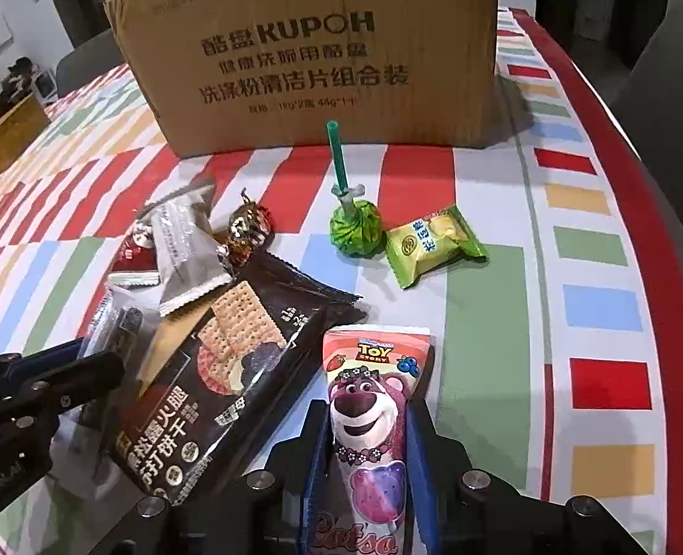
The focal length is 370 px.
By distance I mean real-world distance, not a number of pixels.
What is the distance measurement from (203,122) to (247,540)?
251 millimetres

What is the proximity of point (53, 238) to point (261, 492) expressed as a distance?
31.9 centimetres

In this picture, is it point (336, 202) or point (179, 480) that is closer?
point (179, 480)

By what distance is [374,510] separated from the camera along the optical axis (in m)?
0.089

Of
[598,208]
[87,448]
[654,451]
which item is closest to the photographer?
[654,451]

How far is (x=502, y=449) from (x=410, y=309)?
0.069 meters

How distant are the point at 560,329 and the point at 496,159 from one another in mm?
116

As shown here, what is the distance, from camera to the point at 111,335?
150 mm

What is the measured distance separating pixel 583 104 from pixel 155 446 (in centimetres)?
36.3

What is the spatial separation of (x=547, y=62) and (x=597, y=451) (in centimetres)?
36.6

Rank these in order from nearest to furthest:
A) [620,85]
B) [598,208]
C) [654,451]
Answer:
[654,451] < [598,208] < [620,85]

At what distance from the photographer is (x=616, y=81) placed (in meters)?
1.708

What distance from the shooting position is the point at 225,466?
0.120 meters

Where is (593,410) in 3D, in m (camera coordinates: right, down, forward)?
(0.098, 0.050, 0.113)

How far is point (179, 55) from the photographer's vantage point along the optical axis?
0.185 meters

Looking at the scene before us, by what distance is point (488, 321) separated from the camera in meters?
0.144

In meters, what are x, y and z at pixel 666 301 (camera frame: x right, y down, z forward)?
(0.158, 0.008, 0.129)

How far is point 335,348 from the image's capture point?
12.8cm

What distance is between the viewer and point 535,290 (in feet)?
0.487

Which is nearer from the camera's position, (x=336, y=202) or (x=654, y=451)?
(x=654, y=451)

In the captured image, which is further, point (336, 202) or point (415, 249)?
point (336, 202)

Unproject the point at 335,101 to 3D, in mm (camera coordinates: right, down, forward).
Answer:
(-5, -106, 205)

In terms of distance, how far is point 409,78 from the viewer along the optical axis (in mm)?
181
